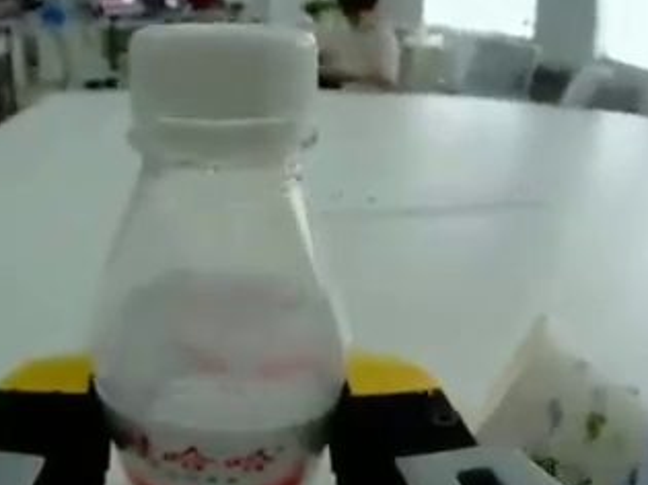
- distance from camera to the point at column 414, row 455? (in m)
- about 0.075 m
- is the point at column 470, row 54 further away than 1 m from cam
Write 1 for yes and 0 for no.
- 1
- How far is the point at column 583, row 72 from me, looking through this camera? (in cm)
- about 114.9 cm
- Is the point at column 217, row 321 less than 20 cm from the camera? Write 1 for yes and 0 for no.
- 1
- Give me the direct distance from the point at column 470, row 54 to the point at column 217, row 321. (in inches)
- about 107.6 in
